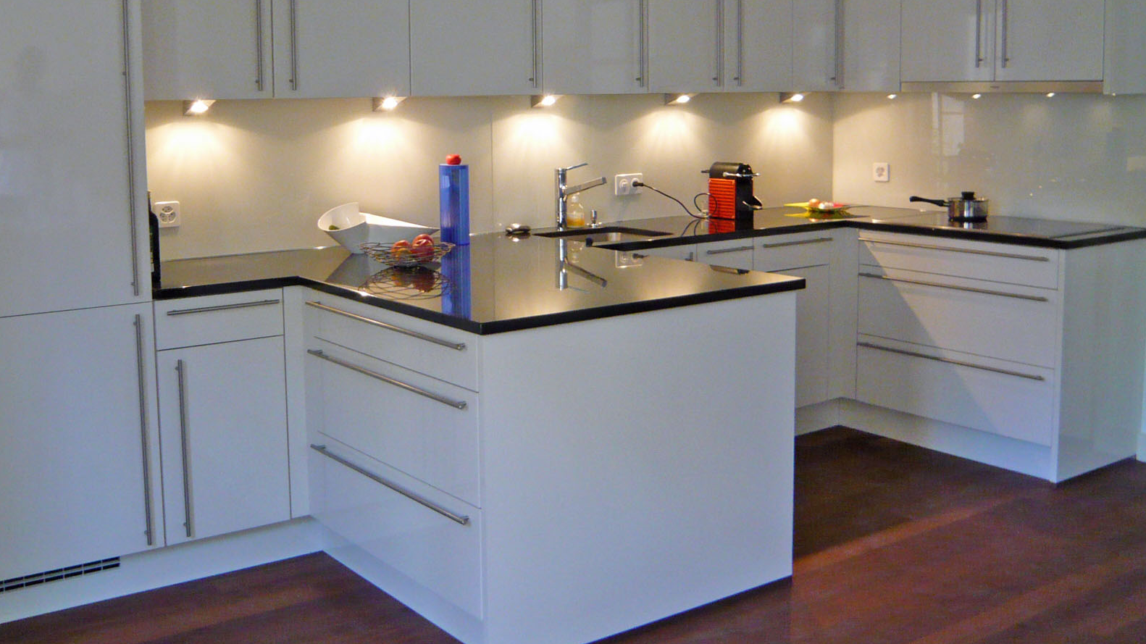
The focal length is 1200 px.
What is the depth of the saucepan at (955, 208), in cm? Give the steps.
Endpoints: (910, 201), (987, 201)
True size ~ 32.8 cm
Size in pixels = 987 - 910 = 77 px
Depth = focal length * true size / size in pixels = 1200 * 32.8 / 77 = 511.2 cm
